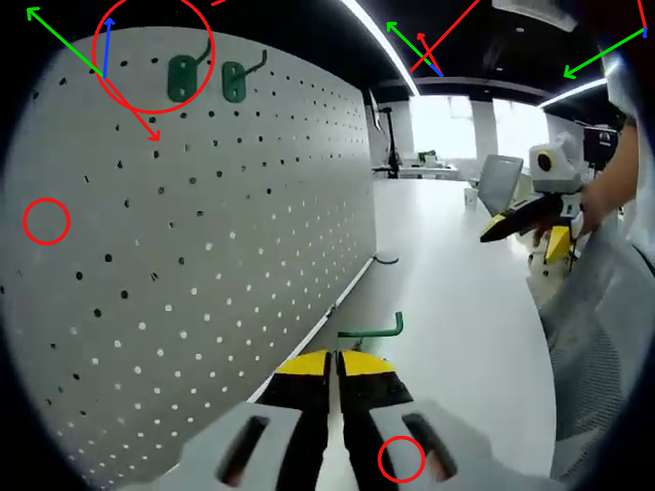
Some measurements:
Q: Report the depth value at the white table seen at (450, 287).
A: 343 mm.
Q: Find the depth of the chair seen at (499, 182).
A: 848 mm.
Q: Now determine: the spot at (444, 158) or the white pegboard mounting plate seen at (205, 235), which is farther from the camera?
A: The spot at (444, 158).
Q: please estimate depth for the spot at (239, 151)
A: 160 mm.
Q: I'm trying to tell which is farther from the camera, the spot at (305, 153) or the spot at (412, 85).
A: The spot at (412, 85).
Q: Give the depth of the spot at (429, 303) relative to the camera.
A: 319 mm.
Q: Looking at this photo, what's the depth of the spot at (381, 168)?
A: 1975 mm.
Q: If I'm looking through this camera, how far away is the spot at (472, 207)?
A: 772 mm.
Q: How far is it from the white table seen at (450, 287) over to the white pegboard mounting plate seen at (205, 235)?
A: 378 mm.
